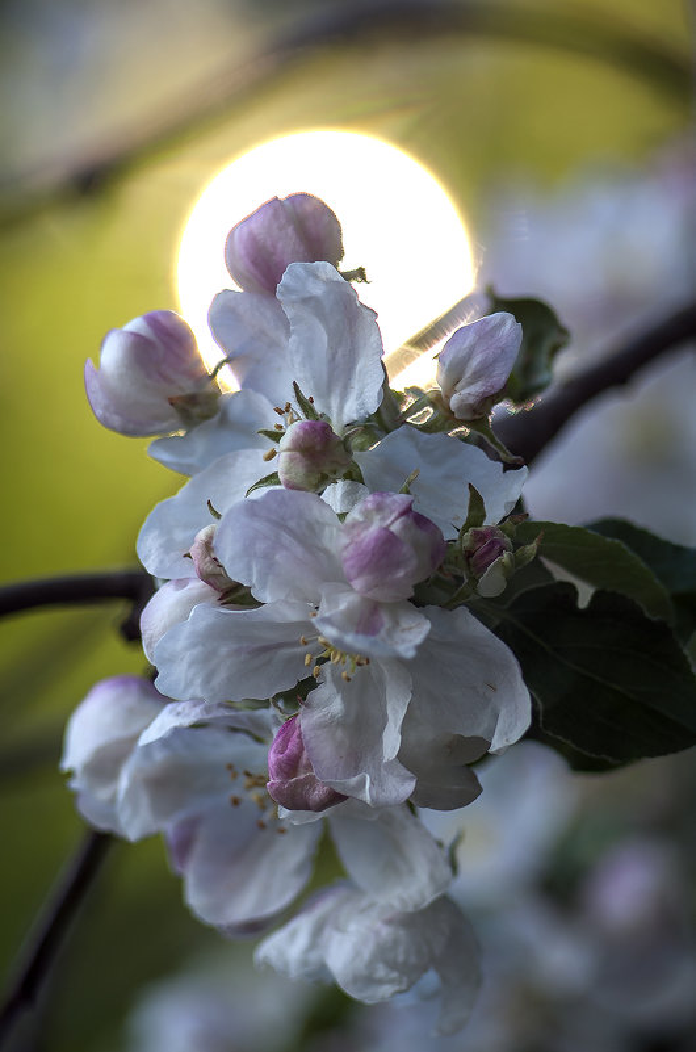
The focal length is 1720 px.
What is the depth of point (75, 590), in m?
0.24
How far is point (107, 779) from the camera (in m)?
0.23
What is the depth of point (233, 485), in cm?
20.6
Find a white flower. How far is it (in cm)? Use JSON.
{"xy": [346, 658], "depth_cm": 19.7}
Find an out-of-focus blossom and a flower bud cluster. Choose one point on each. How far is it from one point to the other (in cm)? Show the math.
Out-of-focus blossom: at (380, 951), depth ≈ 22.3 cm
Flower bud cluster: at (306, 615), depth ≈ 19.3 cm
Offset in the image plane ≈ 4.6 cm
Depth offset = 22.3 - 19.3 = 3.0 cm
Straight-line distance = sqrt(offset in the image plane^2 + depth offset^2) = sqrt(4.6^2 + 3.0^2) = 5.5 cm
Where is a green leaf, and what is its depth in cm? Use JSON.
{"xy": [600, 564], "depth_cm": 21.3}
